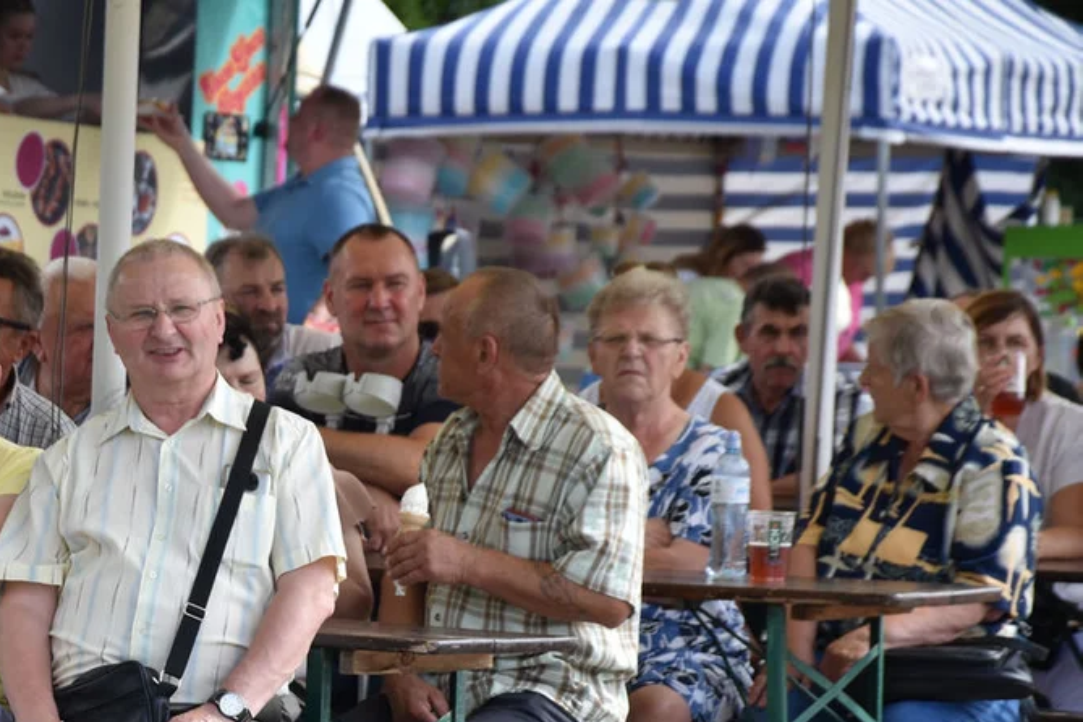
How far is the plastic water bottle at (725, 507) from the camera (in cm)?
1320.3
